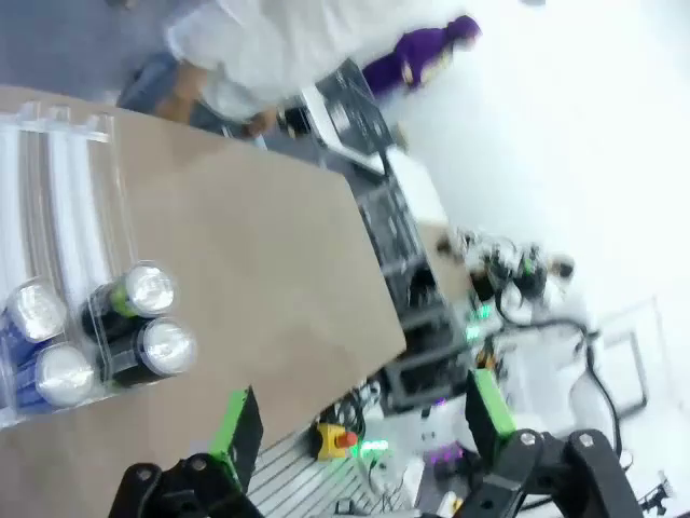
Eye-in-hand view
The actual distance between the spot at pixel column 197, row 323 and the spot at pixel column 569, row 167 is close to 393.0 cm.
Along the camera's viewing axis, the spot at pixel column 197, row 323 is 55.9 cm out.
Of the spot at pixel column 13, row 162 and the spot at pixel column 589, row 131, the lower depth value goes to the spot at pixel column 13, row 162.
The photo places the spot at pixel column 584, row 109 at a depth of 321.7 cm.
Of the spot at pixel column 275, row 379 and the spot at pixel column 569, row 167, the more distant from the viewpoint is the spot at pixel column 569, row 167.
